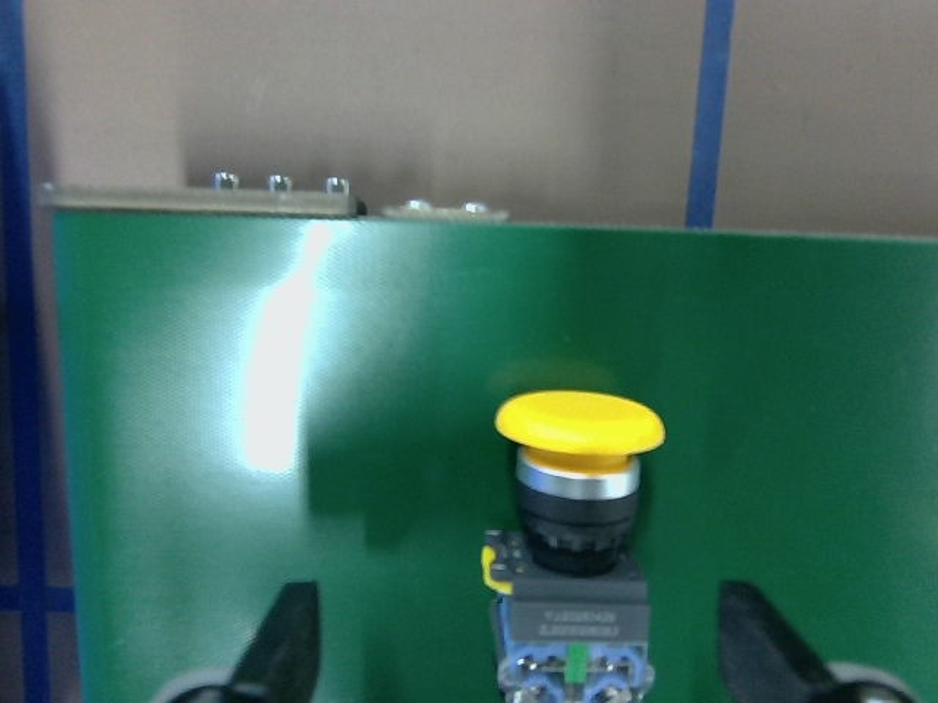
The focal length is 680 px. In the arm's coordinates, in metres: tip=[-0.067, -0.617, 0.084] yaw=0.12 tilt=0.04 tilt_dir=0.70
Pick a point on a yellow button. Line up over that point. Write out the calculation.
Yellow button: pixel (551, 421)
Going straight down, the gripper lands at: (522, 585)
Error right in the picture ≈ 0.008 m
Error up in the picture ≈ 0.040 m
Picture right, in the arm's axes = (cos(yaw), sin(yaw)) = (cos(0.12), sin(0.12)) = (0.993, 0.120)
Picture up, in the arm's axes = (-sin(yaw), cos(yaw)) = (-0.120, 0.993)
Move = error right × picture right + error up × picture up = 0.008 × (0.993, 0.120) + 0.040 × (-0.120, 0.993) = (0.003, 0.041) m
Goal = tip + move = (-0.067, -0.617) + (0.003, 0.041) = (-0.064, -0.576) m
Length of the move = √(0.003² + 0.041²) = 0.041 m
Lined up to begin with (within 0.02 m)? 0.041 ≥ 0.02, so no
